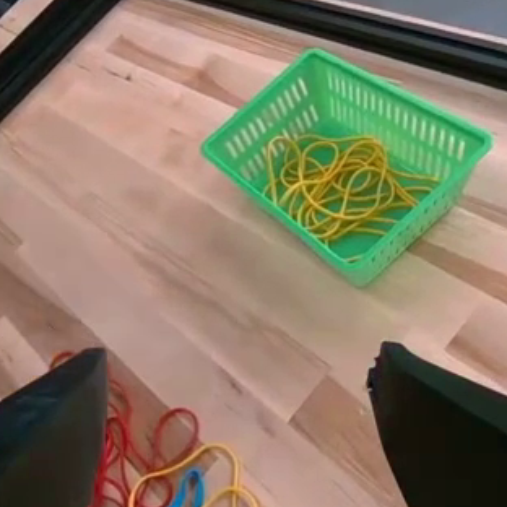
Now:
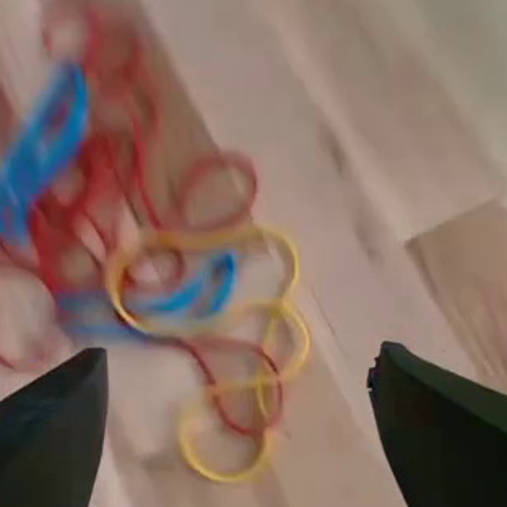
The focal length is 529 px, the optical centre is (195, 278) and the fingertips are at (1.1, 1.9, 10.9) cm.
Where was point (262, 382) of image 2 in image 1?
out of view
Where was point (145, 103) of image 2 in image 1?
[119, 396]
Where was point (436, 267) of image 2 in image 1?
[310, 428]
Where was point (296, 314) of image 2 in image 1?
[244, 490]
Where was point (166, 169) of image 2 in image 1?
[143, 431]
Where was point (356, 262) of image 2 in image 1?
[267, 444]
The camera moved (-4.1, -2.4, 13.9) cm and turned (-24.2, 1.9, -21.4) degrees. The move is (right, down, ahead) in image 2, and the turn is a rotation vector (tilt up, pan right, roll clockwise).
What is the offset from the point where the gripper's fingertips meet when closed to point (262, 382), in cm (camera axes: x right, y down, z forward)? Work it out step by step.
Same point in image 1: out of view, so can't triangulate
Estimated depth ≈ 19.5 cm
Right of the camera = (x − centre x) × depth / focal length = (262 − 195) × 19.5 / 529 = 2.5 cm
Down from the camera = (y − centre y) × depth / focal length = (382 − 278) × 19.5 / 529 = 3.8 cm
Offset = (right, down, depth) − fingertips = (2.5, 3.8, 19.5) − (1.1, 1.9, 10.9) = (1.4, 1.9, 8.6) cm
Between the fingers? no
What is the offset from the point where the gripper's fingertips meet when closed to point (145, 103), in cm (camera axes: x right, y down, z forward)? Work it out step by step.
Same point in image 1: (119, 396)
Lens distortion: small
Without the rotation = (119, 396) rotated by (24.2, -1.9, 21.4) degrees = (104, 134)
Parallax in x = 104 − 145 = -41 px
Pixels from centre = 104 − 195 = -91 px
Depth = (focal length × move right − pixels from centre × move ahead) / parallax = (529 × (-4.1) − (-91) × 13.9) / (-41) = (-2168.9 − (-1264.9)) / (-41) = -904 / (-41) = 22.0 cm
Right of the camera = (x − centre x) × depth / focal length = (145 − 195) × 22.0 / 529 = -2.1 cm
Down from the camera = (y − centre y) × depth / focal length = (103 − 278) × 22.0 / 529 = -7.3 cm
Offset = (right, down, depth) − fingertips = (-2.1, -7.3, 22.0) − (1.1, 1.9, 10.9) = (-3.2, -9.2, 11.1) cm
Between the fingers? no
